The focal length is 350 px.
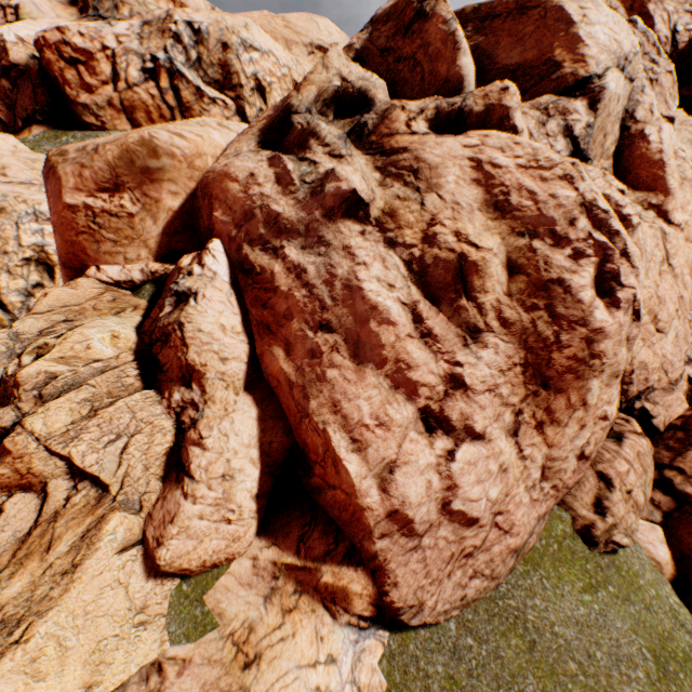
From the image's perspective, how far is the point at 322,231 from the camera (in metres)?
5.89

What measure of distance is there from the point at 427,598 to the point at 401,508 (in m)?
1.62

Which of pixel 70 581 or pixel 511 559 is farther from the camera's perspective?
pixel 511 559

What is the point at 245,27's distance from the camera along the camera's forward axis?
51156 mm

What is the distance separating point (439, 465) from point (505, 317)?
236cm

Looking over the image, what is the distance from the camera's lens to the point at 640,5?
20406mm

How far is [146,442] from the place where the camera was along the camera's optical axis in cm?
567

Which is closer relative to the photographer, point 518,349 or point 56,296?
point 518,349

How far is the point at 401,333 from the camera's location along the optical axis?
504 centimetres

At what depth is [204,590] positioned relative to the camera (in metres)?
5.23

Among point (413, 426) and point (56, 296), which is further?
point (56, 296)

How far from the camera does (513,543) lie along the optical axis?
210 inches

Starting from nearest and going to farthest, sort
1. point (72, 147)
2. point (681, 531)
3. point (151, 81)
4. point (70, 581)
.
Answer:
1. point (70, 581)
2. point (681, 531)
3. point (72, 147)
4. point (151, 81)

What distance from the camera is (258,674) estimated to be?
14.6 ft

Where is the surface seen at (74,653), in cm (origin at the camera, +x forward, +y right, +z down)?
(450, -353, 400)

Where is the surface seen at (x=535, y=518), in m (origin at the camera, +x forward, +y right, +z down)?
(5.56, 3.05, 2.77)

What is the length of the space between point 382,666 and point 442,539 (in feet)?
6.62

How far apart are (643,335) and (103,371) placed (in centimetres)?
1073

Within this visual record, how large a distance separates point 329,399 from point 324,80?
20.6 feet

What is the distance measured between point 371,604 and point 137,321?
6268 mm

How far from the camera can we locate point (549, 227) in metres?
5.22

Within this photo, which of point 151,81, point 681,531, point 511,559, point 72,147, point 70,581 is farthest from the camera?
point 151,81

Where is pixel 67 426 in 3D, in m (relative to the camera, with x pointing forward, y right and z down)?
(5.41, -4.36, 1.26)
